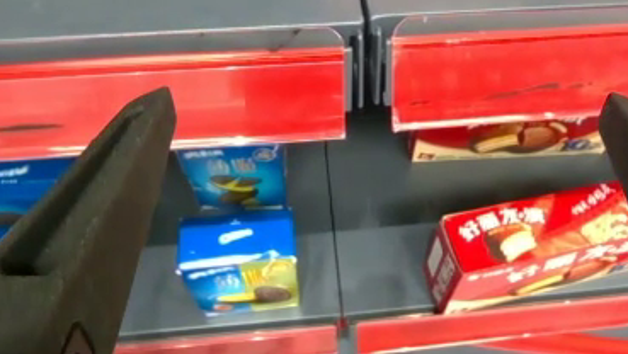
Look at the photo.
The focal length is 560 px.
The image puts pixel 569,324 at a depth of 59.8 centimetres.
As the crow flies, pixel 479,68 to pixel 569,324 is 47.6 centimetres.
From where the picture was taken, pixel 65,325 is about 7.9 centimetres away.
The camera is separated from pixel 479,68 by 22.2 centimetres.
The distance from the camera to pixel 359,148 is 68.3 centimetres.
The image puts pixel 137,5 at a depth of 22.8 centimetres.
In camera coordinates, pixel 605,339 has a depth of 64.8 centimetres.
The straight-line distance between pixel 137,5 and pixel 65,325 is 17.9 centimetres.
